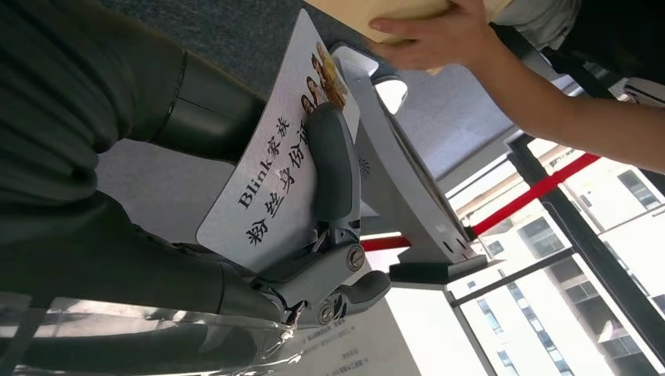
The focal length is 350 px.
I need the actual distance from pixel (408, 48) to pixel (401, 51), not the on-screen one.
Looks like 11mm.
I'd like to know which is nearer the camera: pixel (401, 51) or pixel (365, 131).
I'd say pixel (401, 51).
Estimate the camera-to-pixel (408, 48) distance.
Close to 460mm.
